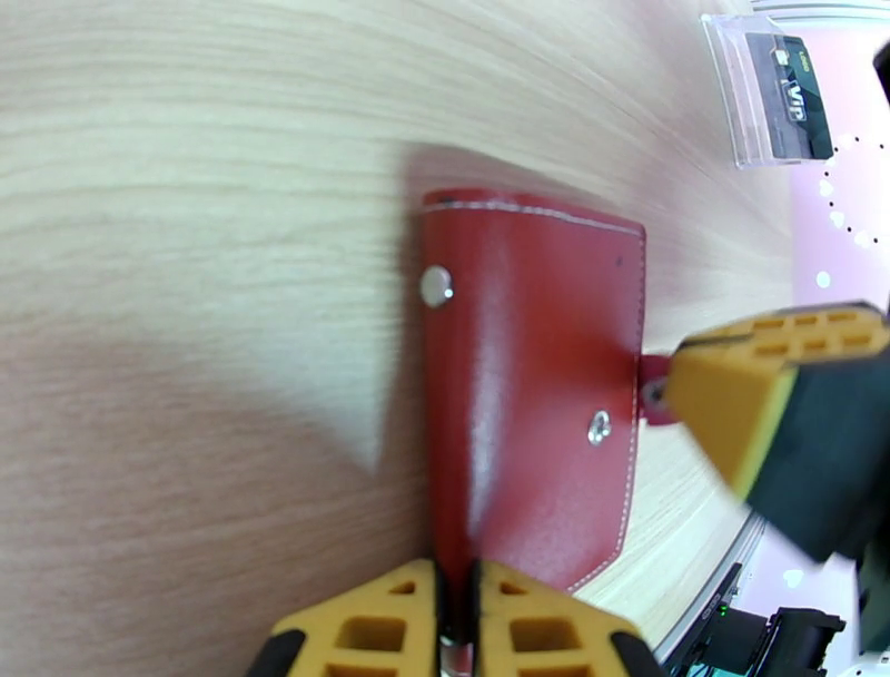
When packing items in order from the camera's right side to its left side, would the gripper be packed before the dark credit card located at (783,67)? Answer: no
Before grasping, the arm should get the dark credit card located at (783,67) into the image centre. Should the camera yaw right or left? Answer: right
